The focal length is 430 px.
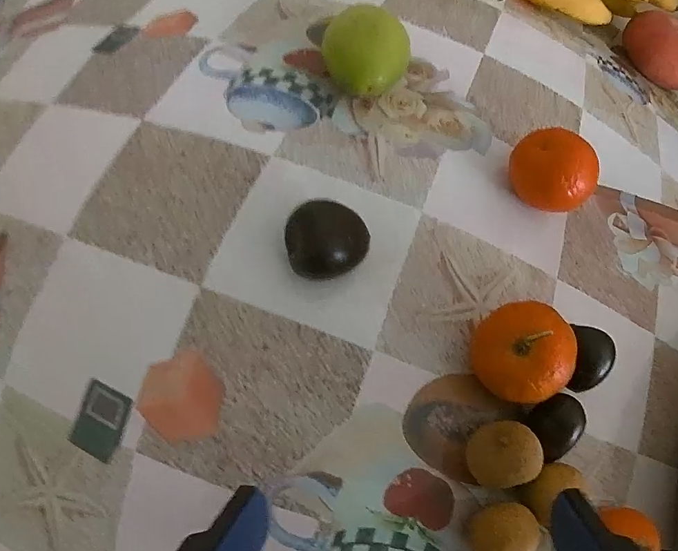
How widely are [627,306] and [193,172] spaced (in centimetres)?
20.5

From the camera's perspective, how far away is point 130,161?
0.538 feet

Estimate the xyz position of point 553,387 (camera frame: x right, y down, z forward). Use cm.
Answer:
(7.1, 3.5, 12.4)

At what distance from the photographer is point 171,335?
0.460ft

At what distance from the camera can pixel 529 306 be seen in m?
0.134

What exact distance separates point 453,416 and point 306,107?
14.6cm

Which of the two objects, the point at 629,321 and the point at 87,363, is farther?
the point at 629,321

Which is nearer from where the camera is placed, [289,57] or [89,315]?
[89,315]

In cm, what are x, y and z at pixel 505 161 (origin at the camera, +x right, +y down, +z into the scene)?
(7.6, -5.8, 18.8)

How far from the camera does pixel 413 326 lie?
15.3 cm

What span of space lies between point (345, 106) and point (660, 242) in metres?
0.183

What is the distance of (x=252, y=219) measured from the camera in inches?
6.30

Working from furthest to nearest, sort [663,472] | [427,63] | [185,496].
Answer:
[427,63] > [663,472] > [185,496]

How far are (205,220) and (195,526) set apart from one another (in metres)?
0.109

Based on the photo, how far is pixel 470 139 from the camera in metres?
0.190

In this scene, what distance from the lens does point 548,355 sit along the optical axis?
0.405ft

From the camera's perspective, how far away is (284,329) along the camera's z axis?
0.146 meters

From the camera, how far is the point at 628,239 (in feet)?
0.610

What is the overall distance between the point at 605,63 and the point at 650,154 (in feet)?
0.282

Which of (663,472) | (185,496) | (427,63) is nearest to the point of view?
(185,496)

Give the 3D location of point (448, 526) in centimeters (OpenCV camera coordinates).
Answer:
(3.7, 8.8, 12.7)

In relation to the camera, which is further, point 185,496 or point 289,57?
point 289,57

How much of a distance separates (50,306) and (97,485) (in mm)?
69
